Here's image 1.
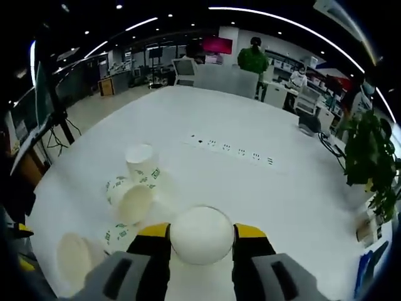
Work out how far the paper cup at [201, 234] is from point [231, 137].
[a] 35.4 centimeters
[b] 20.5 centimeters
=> a
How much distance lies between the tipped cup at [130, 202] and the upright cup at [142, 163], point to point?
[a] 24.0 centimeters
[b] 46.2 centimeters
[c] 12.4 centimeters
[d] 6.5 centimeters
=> d
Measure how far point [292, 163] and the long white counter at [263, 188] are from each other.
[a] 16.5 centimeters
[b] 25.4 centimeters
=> a
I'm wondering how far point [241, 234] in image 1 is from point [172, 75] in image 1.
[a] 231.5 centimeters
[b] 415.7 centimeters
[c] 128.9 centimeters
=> b
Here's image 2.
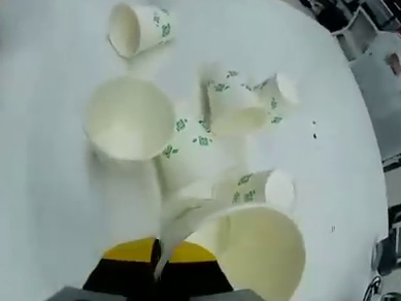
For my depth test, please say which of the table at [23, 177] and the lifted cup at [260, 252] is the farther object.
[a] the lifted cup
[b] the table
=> b
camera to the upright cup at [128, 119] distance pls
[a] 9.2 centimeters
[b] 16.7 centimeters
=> b
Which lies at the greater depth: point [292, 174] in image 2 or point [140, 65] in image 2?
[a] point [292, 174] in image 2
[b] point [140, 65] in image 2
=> a
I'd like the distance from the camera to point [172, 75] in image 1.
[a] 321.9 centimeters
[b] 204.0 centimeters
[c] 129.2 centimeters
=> a
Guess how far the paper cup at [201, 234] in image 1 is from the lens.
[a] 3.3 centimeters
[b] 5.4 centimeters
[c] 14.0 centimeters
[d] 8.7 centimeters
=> d
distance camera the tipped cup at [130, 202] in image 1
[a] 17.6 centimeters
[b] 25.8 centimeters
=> a
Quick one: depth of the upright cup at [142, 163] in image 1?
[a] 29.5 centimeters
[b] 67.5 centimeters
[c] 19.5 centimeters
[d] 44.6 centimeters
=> c
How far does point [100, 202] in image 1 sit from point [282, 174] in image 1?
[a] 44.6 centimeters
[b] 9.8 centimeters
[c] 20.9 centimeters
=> a
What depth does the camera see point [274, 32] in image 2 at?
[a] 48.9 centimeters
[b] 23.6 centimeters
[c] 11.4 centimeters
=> a
